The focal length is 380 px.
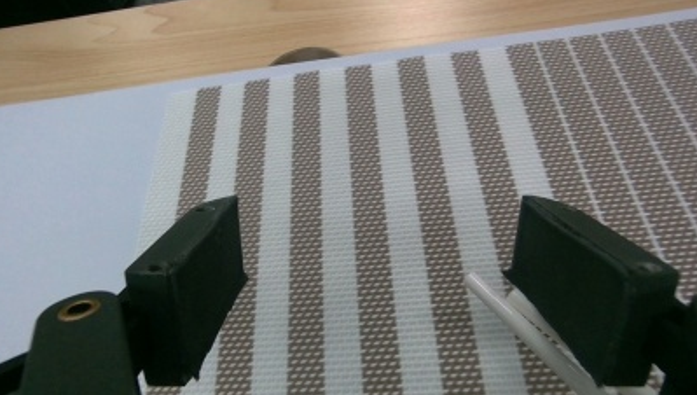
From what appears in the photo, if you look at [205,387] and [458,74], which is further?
[458,74]

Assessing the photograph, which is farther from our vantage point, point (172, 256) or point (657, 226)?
point (657, 226)

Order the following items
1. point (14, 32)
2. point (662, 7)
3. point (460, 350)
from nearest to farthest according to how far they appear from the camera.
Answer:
point (460, 350) < point (662, 7) < point (14, 32)

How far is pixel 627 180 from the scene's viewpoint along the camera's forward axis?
4.96 inches

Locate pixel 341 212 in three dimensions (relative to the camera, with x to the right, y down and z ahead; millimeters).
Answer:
(-2, 5, 135)

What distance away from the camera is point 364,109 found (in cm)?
15.4

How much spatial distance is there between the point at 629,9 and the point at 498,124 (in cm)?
11.3

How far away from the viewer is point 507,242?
12.3cm

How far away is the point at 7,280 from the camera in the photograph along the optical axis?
143 mm

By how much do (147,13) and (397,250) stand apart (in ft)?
0.752

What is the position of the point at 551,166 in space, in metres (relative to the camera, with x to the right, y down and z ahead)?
(0.071, -0.011, 0.132)

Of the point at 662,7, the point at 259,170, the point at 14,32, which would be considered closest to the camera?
the point at 259,170

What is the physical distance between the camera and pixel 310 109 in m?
0.158

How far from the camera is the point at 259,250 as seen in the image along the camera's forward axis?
13.3cm

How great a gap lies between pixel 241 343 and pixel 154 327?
0.060 meters

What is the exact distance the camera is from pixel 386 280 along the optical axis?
12.2cm

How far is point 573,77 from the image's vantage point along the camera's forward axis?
14.7cm

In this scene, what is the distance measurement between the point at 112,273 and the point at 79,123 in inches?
3.22

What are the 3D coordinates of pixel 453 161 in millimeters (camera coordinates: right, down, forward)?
(38, -13, 138)

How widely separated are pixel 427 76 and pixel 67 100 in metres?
0.171

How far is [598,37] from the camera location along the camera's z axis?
0.154 meters

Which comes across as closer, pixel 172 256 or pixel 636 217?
pixel 172 256

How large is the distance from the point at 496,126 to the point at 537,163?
0.066 ft
